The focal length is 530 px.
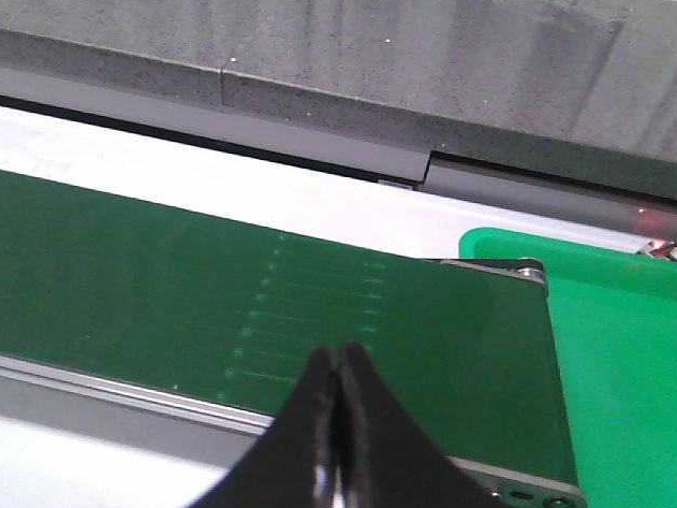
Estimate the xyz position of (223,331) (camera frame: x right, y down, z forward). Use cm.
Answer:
(-6.9, 4.6, 31.9)

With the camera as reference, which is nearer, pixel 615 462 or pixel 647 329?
pixel 615 462

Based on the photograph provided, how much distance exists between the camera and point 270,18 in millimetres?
621

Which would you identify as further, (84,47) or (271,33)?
(271,33)

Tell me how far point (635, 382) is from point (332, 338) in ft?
0.831

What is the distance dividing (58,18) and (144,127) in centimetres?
13.3

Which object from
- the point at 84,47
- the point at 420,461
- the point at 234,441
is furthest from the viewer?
the point at 84,47

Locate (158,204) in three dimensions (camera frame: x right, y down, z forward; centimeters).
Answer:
(-13.5, -3.7, 39.4)

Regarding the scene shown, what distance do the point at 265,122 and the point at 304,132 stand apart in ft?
0.136

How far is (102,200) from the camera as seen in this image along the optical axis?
38.9cm

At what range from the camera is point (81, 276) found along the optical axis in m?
0.335

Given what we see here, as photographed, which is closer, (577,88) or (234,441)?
(234,441)

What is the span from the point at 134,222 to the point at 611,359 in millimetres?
381

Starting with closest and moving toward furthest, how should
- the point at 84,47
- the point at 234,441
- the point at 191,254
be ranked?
the point at 234,441 < the point at 191,254 < the point at 84,47

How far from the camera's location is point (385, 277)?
37.0 cm

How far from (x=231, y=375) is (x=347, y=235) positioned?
233 mm

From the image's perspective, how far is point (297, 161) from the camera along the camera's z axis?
22.88 inches

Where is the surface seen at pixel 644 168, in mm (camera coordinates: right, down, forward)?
(288, -81, 503)

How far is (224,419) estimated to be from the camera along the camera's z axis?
28.6cm

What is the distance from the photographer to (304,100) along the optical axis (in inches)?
20.26

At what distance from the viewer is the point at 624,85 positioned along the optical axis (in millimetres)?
618

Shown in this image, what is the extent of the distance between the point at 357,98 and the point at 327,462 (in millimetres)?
471

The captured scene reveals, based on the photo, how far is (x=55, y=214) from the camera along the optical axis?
372mm
